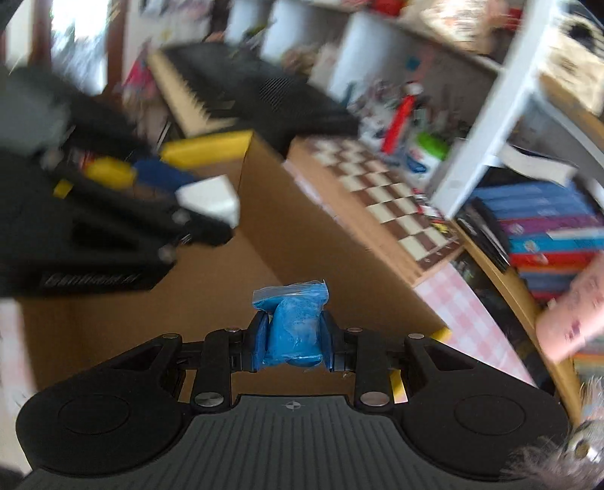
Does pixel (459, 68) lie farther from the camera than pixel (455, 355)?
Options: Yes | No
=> Yes
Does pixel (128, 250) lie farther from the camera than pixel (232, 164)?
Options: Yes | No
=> No
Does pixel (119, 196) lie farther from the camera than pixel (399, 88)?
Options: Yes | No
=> No
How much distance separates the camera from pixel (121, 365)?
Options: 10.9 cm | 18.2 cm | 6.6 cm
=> 6.6 cm
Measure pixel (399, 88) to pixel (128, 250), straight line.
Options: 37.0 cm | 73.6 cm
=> 73.6 cm
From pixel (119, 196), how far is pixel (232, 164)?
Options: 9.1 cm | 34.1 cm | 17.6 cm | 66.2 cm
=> 17.6 cm
